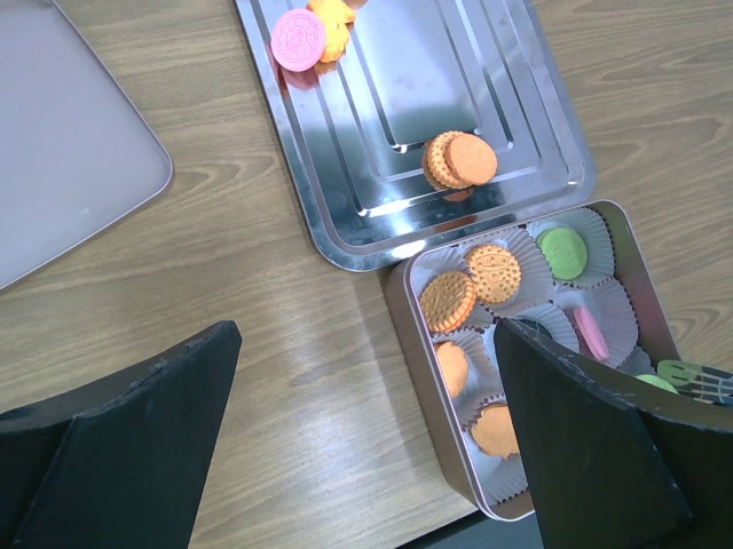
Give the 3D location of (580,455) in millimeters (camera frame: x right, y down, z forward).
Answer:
(43, 37, 91)

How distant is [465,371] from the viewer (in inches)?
13.38

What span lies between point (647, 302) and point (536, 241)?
9.6 centimetres

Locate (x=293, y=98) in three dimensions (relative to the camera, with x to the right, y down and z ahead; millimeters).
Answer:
(-60, -142, 352)

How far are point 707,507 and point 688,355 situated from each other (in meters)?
0.423

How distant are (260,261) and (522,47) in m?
0.309

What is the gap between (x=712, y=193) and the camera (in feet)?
1.440

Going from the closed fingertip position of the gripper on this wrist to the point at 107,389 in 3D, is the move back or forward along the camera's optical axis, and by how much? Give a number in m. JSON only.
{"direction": "back", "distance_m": 0.061}

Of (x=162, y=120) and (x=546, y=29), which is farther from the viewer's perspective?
(x=546, y=29)

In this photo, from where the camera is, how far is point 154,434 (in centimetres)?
9.2

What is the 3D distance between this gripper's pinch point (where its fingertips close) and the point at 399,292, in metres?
0.167

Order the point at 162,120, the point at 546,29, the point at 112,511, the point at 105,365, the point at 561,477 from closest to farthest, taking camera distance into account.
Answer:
the point at 112,511
the point at 561,477
the point at 105,365
the point at 162,120
the point at 546,29

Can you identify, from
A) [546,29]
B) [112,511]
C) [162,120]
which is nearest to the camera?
[112,511]

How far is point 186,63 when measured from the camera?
0.338 m

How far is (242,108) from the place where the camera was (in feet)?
1.126

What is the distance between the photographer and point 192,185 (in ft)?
1.071

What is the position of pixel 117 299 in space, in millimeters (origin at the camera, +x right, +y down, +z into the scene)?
(-174, 14, 305)

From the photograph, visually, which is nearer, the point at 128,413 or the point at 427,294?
the point at 128,413

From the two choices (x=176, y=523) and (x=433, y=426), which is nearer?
(x=176, y=523)

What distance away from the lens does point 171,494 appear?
10.0cm

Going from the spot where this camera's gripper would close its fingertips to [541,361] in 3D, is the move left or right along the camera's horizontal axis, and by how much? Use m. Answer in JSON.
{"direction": "right", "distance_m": 0.044}

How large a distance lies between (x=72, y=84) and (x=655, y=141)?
19.84 inches

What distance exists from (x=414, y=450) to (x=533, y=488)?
0.231m

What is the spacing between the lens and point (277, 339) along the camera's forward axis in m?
0.325

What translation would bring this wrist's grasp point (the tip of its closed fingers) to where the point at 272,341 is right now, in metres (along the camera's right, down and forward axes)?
(-0.069, 0.028, 0.175)

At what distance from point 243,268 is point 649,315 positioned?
313mm

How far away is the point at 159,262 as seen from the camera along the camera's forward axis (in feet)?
1.031
